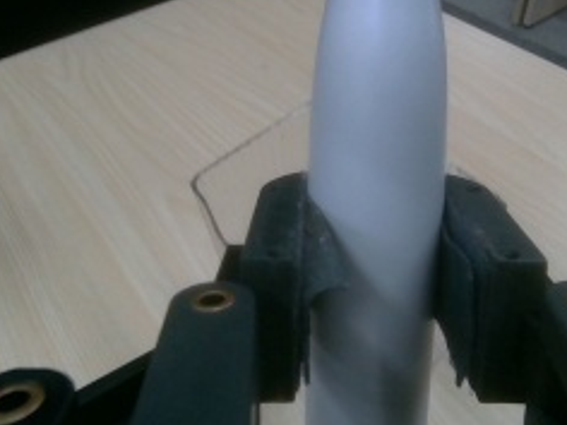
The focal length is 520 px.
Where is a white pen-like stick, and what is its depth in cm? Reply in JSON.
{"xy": [375, 169], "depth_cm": 8.4}
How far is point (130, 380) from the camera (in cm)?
6.5
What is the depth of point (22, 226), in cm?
36.1
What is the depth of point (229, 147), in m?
0.414
